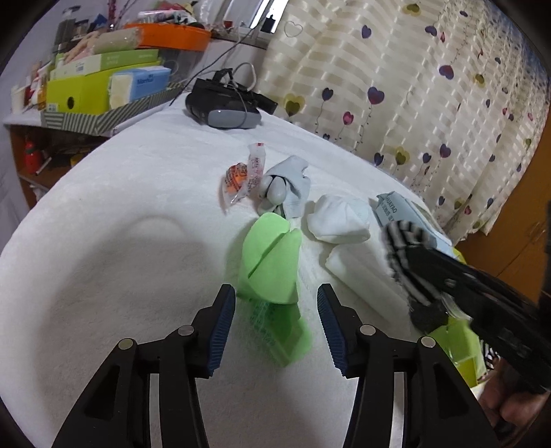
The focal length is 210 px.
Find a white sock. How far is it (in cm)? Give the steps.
Location: (339, 216)
Edge pixels: (338, 244), (340, 196)
Size in the image = √((340 - 338)² + (244 - 196)²) = 48 px
Real size ≈ 5.1 cm
Distance from the camera = focal length × real size / size in the image = 210 × 5.1 / 48 = 22.3 cm
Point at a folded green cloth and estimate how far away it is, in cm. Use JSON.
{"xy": [271, 255], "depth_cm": 14.9}
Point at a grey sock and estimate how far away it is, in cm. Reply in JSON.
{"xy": [289, 184], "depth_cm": 20.1}
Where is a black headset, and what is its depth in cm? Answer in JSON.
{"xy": [224, 107], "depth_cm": 30.2}
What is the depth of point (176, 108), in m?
0.342
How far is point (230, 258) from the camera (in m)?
0.170
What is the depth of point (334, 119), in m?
0.603
